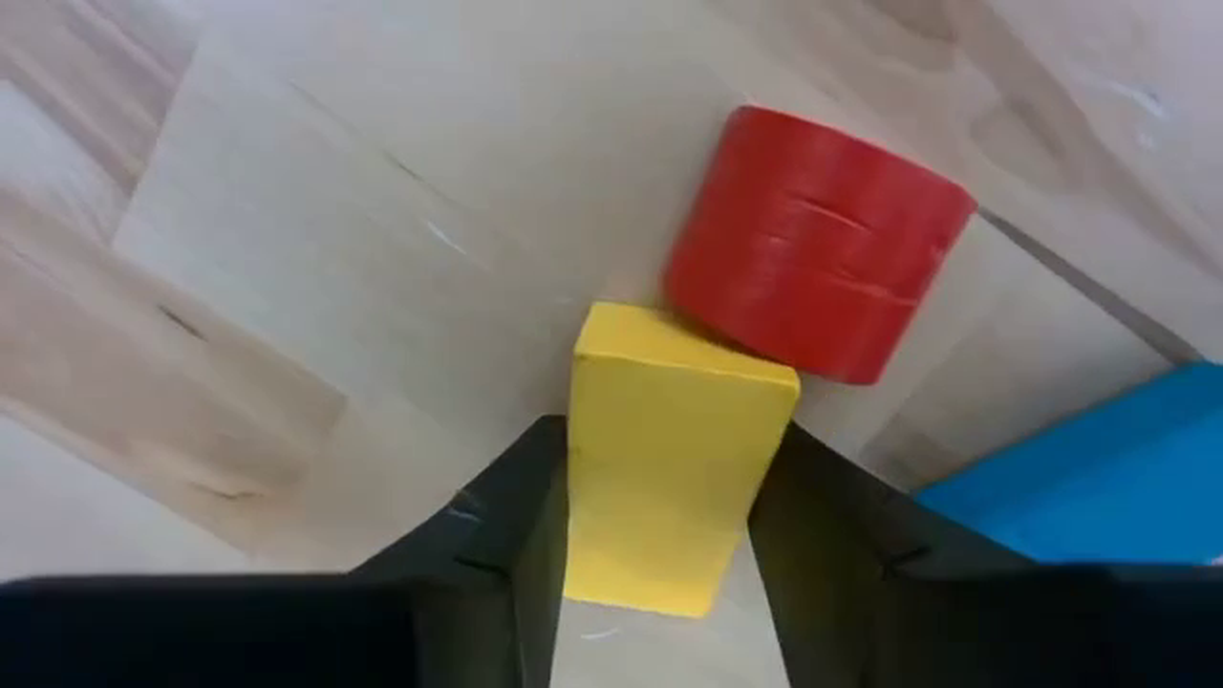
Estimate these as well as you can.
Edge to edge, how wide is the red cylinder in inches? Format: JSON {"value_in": 1.3}
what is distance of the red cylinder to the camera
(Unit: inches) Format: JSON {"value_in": 3.1}
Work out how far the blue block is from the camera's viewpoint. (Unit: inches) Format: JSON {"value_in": 3.7}
